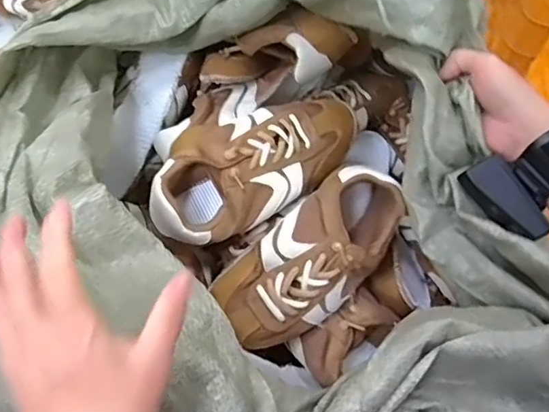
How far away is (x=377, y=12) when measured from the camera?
0.45 metres

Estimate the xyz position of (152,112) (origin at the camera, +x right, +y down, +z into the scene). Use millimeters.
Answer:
(-145, -111, 610)

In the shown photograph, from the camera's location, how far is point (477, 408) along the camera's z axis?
41.8cm

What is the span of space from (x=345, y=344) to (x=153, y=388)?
0.27 metres

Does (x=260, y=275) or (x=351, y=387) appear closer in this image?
(x=351, y=387)

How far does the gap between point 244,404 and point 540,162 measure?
0.28 m

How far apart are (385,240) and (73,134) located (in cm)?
30.5

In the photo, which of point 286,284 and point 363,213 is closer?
point 286,284

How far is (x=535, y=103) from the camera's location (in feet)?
1.42

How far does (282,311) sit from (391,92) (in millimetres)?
327

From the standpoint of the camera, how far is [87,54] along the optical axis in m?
0.58

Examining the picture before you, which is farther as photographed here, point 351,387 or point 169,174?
point 169,174

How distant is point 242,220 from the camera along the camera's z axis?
0.50 meters

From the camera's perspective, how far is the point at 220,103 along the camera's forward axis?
0.58 m

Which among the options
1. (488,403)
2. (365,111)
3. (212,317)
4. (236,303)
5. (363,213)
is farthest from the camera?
(365,111)

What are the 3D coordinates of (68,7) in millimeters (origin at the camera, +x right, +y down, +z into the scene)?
(-213, -204, 511)

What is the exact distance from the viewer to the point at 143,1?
1.760 feet

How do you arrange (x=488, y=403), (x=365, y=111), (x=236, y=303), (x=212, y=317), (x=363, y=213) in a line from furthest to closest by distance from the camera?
1. (x=365, y=111)
2. (x=363, y=213)
3. (x=236, y=303)
4. (x=488, y=403)
5. (x=212, y=317)

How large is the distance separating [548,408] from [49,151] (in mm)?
415

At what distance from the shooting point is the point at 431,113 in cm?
44.8

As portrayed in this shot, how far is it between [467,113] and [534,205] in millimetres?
87

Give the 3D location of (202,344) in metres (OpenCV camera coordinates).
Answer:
(-0.046, 0.084, 0.341)

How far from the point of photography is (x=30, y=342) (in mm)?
284
